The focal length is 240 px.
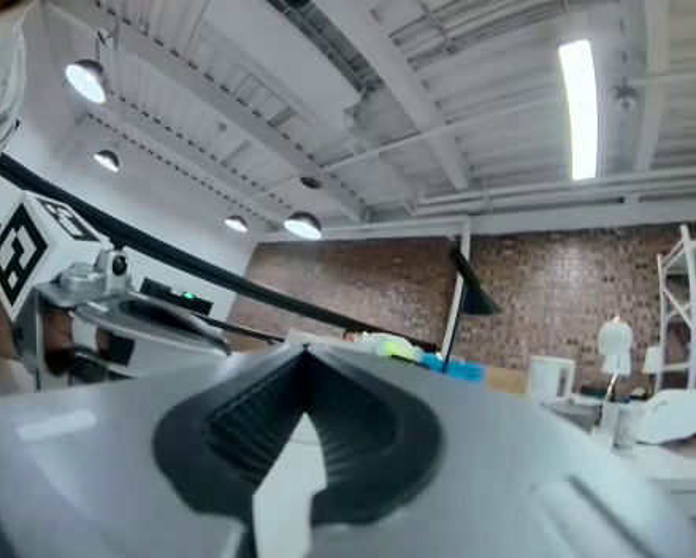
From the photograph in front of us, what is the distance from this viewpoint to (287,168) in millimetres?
3603

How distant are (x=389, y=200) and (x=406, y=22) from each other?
8.696 feet

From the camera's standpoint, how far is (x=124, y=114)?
234.1 centimetres

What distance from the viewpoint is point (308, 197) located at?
14.283 feet

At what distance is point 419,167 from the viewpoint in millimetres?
2766

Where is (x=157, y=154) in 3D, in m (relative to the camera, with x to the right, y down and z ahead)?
(-4.306, -2.709, 3.865)

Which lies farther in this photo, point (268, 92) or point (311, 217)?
point (311, 217)

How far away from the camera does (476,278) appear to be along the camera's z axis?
77.8 cm

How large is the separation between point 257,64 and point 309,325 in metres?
3.85

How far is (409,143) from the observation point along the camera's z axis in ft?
7.92

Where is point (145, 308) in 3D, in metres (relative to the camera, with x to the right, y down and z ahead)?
(-0.167, 0.033, 0.160)

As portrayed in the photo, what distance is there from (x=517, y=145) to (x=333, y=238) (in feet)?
10.81

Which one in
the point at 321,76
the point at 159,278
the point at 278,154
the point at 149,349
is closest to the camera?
the point at 149,349

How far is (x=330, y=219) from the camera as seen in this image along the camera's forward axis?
482.4 centimetres

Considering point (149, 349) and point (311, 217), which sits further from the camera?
point (311, 217)

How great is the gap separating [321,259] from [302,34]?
12.079 feet

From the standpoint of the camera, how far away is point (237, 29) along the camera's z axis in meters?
1.11

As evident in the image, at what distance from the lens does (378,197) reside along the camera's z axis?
374.8cm

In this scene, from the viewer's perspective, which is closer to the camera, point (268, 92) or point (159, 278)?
point (268, 92)

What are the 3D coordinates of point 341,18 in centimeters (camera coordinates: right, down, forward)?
(4.0, -173.1, 103.6)

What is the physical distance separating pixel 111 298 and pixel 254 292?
978 mm

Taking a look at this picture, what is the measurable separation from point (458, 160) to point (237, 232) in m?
5.45

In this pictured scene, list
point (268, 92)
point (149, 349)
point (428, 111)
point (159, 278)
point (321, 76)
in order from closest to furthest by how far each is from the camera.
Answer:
point (149, 349) < point (321, 76) < point (428, 111) < point (268, 92) < point (159, 278)
